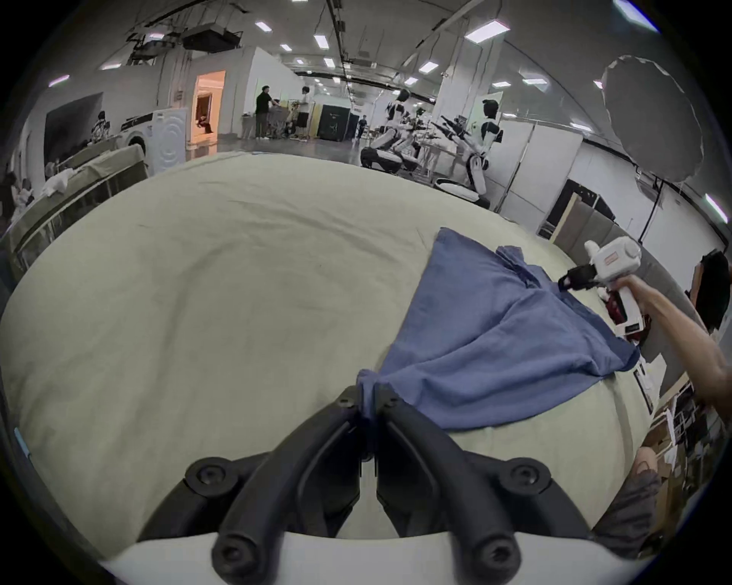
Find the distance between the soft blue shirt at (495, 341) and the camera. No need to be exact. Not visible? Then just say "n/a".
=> Somewhere near 7 inches.
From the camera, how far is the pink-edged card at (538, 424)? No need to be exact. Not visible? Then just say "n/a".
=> n/a
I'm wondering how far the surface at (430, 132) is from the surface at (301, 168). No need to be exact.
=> Around 146 inches, point to point.
